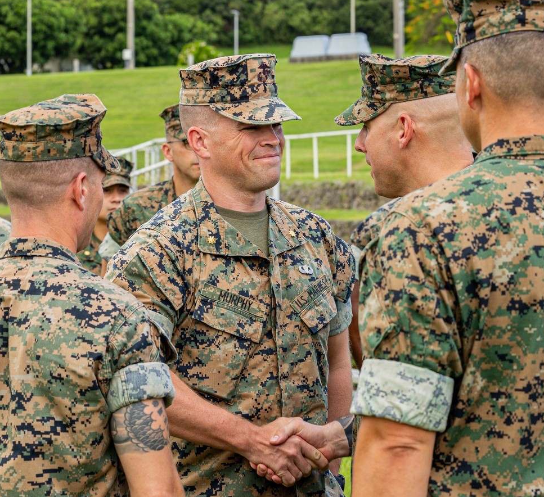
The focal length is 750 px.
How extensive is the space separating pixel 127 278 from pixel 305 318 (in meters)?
0.77

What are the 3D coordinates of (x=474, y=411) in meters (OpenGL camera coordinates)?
(0.53, -0.43, -1.97)

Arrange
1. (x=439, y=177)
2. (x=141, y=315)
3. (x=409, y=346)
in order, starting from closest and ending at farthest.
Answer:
(x=409, y=346)
(x=141, y=315)
(x=439, y=177)

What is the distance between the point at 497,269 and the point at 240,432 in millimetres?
1420

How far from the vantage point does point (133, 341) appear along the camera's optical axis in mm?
2277

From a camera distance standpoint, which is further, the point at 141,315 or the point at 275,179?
the point at 275,179

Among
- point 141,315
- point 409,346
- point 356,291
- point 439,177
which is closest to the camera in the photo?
point 409,346

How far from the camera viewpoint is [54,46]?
5047 centimetres

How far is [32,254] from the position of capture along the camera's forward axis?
239 centimetres

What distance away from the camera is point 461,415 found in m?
1.96

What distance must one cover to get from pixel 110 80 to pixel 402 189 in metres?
36.0

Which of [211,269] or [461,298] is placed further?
[211,269]

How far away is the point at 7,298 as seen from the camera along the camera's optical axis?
2314 mm

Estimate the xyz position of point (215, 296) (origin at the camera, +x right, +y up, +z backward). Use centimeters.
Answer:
(-23, -19, -303)

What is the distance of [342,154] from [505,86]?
802 inches

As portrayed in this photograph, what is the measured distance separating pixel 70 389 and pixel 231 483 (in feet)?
3.42

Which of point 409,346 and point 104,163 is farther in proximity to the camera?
point 104,163

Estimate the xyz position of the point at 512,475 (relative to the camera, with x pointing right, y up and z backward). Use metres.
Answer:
(0.63, -0.59, -1.96)

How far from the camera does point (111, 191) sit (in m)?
6.87

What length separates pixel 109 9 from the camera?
53188 mm

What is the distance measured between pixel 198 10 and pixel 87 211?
67753 mm

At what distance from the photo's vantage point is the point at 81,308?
2.26 m

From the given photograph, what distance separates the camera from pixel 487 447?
1.96 metres
